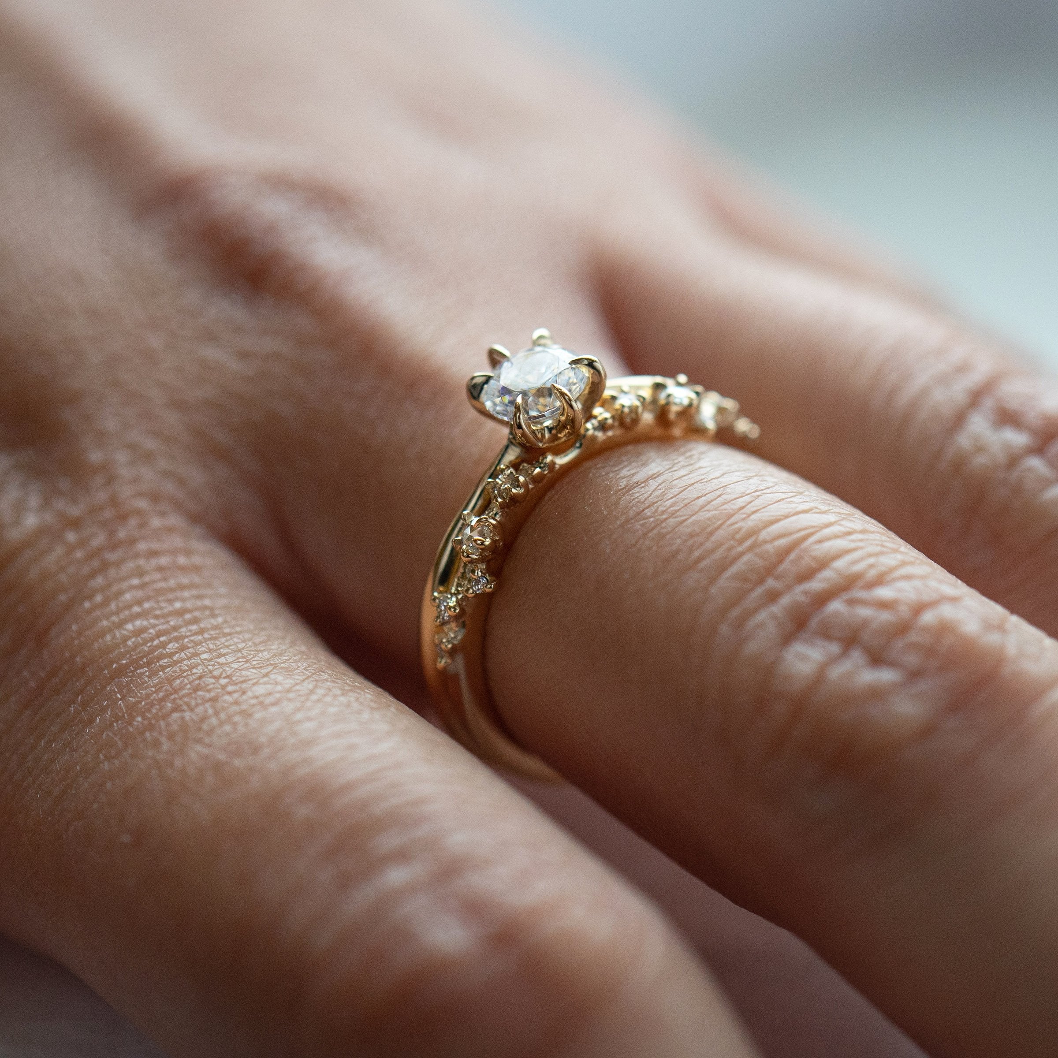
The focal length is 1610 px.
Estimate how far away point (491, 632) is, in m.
0.079
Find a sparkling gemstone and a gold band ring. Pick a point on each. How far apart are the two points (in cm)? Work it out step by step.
Sparkling gemstone: at (534, 384), depth ≈ 7.8 cm
Gold band ring: at (509, 492), depth ≈ 7.8 cm
Difference in the image plane ≈ 0.5 cm
Depth difference = 7.8 - 7.8 = 0.0 cm
Total distance = √(difference in the image plane² + depth difference²) = √(0.5² + 0.0²) = 0.5 cm
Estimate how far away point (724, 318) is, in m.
0.098
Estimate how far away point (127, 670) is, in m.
0.076
